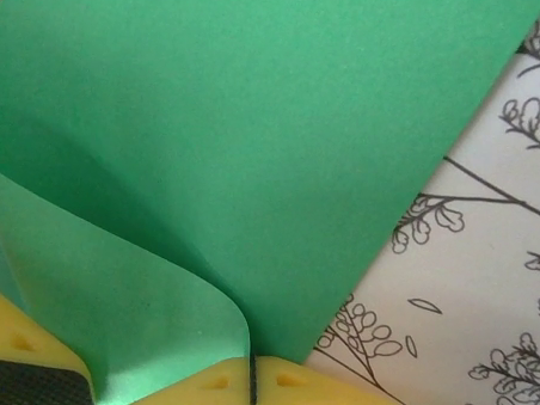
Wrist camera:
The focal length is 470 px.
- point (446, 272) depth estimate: 3 inches
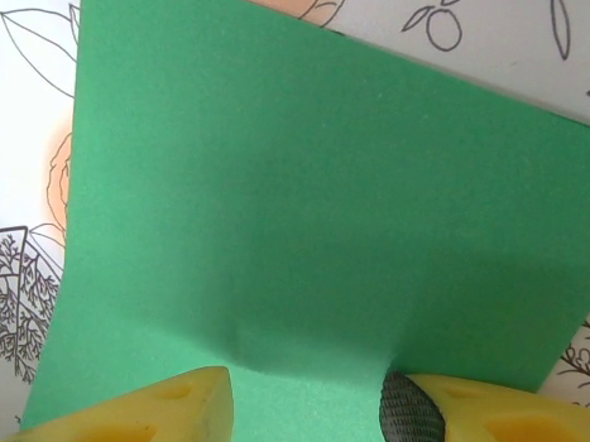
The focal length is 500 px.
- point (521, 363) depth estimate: 3 inches
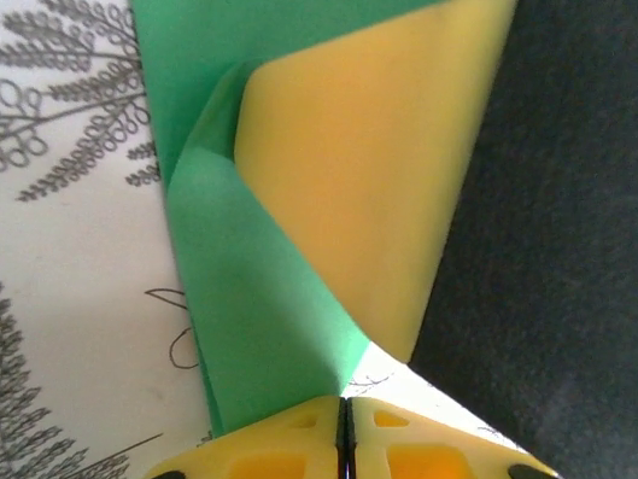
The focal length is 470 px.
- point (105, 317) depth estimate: 3 inches
